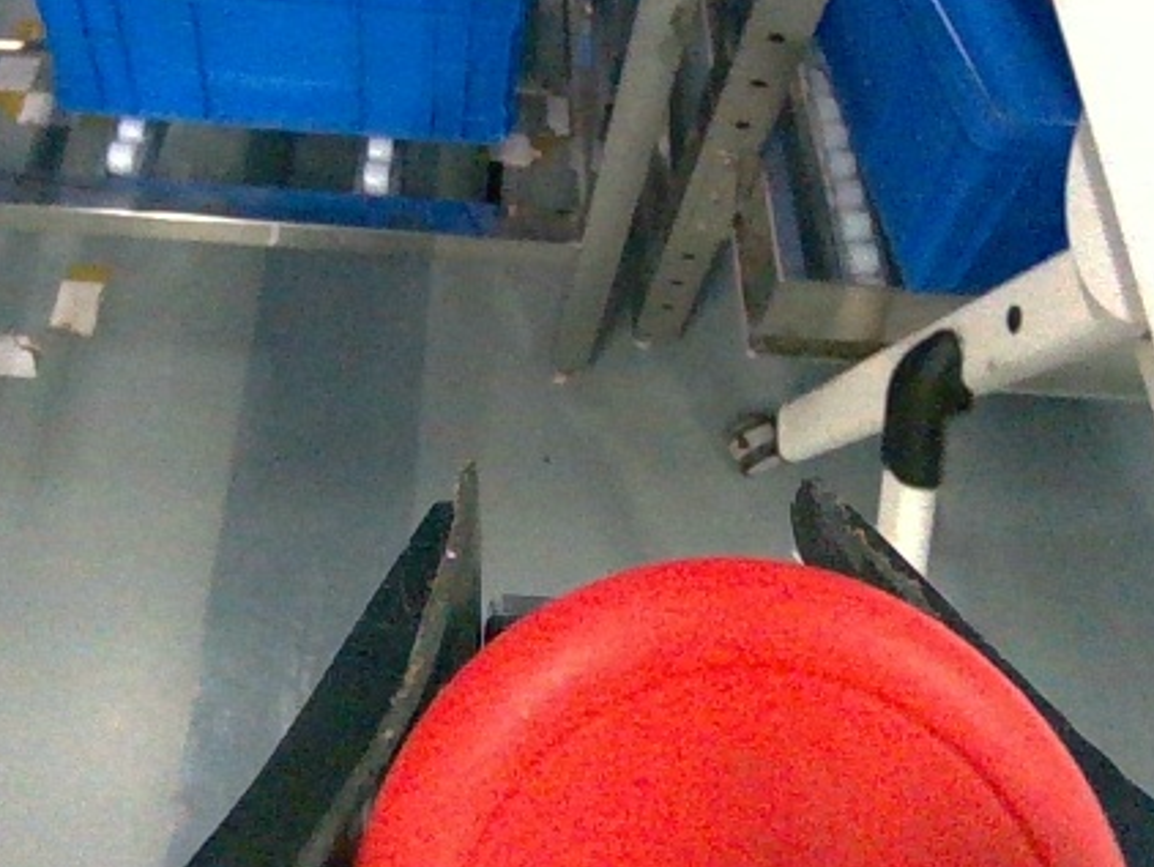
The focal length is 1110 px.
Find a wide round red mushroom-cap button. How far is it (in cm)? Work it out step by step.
Location: (742, 753)
Edge pixels: (403, 743), (1065, 743)
Size in the image = 1065 - 403 = 662 px
True size ~ 3.8 cm
Distance from the camera = focal length * true size / size in the image = 1110 * 3.8 / 662 = 6.4 cm
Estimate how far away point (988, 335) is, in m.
0.685
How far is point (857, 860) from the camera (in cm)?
6.0
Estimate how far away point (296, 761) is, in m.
0.064
